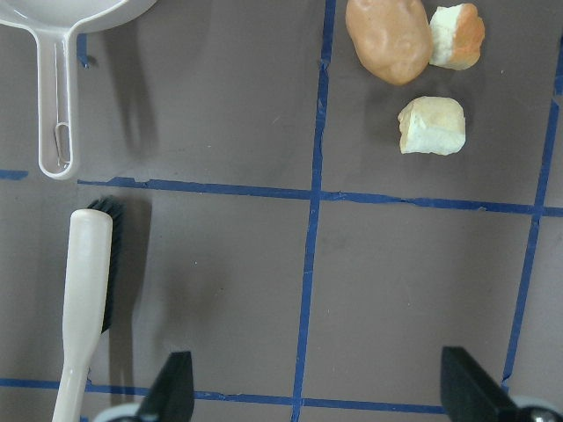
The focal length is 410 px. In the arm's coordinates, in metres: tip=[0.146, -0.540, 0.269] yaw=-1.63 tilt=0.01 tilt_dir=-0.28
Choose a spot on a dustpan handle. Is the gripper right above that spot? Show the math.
Dustpan handle: pixel (57, 90)
Spot straight below the gripper: (294, 239)
Gap right in the picture: about -0.202 m
Gap up in the picture: about 0.146 m
Picture right, in the arm's axes = (cos(yaw), sin(yaw)) = (cos(-1.63), sin(-1.63)) = (-0.059, -0.998)
Picture up, in the arm's axes = (-sin(yaw), cos(yaw)) = (0.998, -0.059)
Move = gap right * picture right + gap up * picture up = -0.202 * (-0.059, -0.998) + 0.146 * (0.998, -0.059) = (0.158, 0.193) m
Target = tip + move = (0.146, -0.540) + (0.158, 0.193) = (0.304, -0.347) m
Length of the move = sqrt(0.158^2 + 0.193^2) = 0.249 m
Lined up (within 0.02 m)? 0.249 >= 0.02, so no
